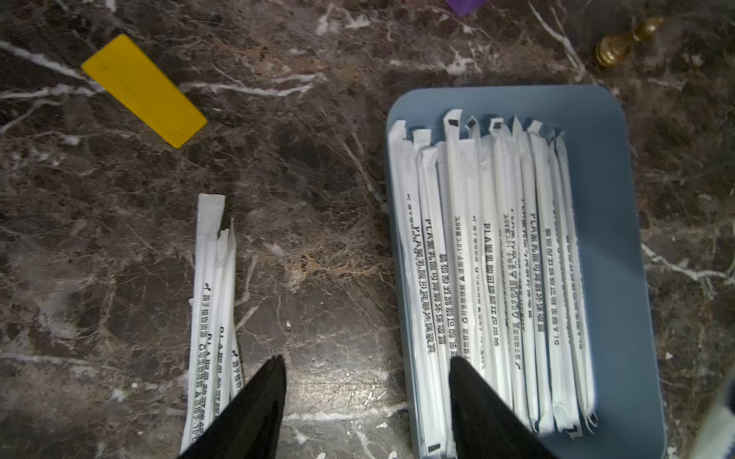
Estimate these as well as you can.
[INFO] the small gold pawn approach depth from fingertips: 0.210 metres.
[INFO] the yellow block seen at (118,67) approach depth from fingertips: 0.107 metres.
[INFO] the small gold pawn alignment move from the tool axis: Right by 0.228 metres, up by 0.115 metres.
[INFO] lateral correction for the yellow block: Left by 0.139 metres.
